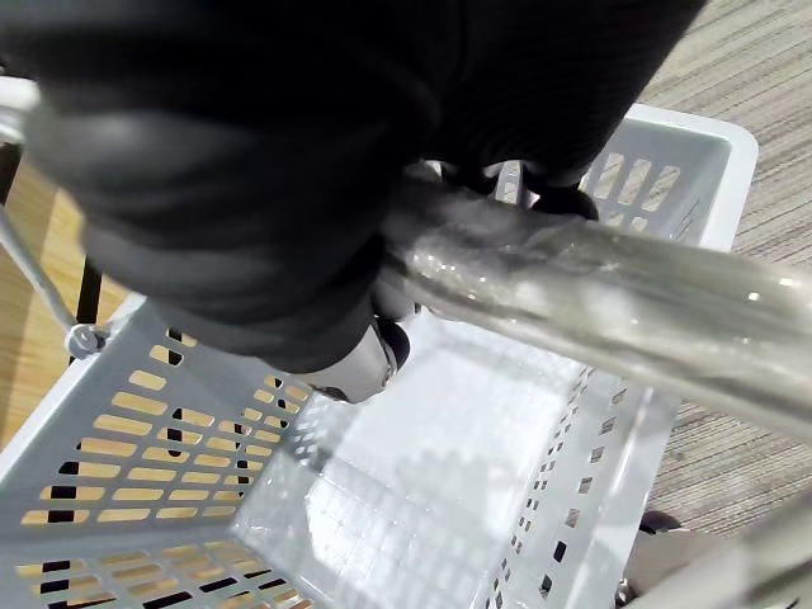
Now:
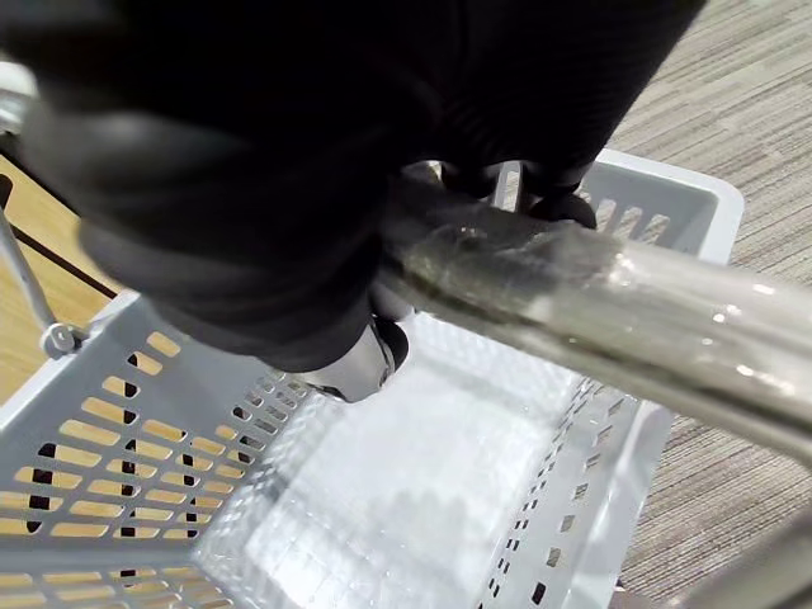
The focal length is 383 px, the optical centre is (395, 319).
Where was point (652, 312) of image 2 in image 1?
moved
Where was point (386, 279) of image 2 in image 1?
on the gripper
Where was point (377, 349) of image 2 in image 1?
on the gripper
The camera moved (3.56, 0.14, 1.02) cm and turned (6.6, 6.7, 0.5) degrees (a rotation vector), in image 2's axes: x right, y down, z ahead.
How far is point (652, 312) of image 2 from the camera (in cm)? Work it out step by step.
Same point in image 1: it moved, so can't triangulate
Depth ≈ 5.7 cm
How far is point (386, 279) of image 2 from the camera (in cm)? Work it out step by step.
Same point in image 1: it moves with the camera, so can't triangulate
Depth ≈ 8.0 cm
